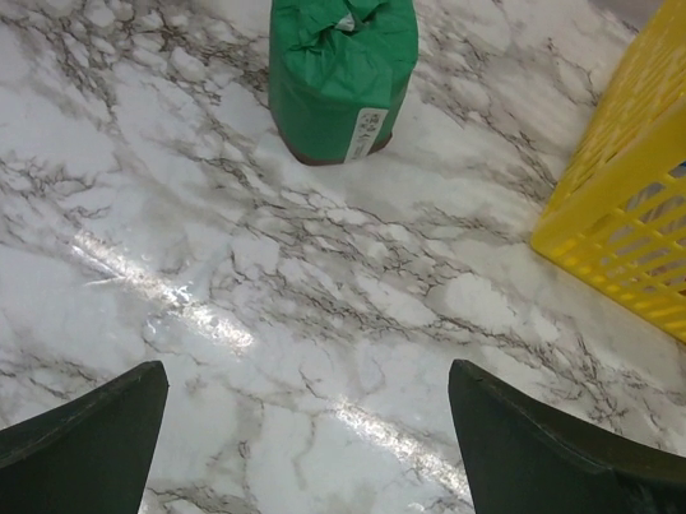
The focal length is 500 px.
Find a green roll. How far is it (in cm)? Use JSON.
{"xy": [342, 54], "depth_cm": 32.8}
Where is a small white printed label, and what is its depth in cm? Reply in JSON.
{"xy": [370, 117], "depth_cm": 35.6}
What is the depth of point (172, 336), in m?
0.39
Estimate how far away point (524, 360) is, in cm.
42.5
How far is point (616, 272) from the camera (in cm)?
40.2
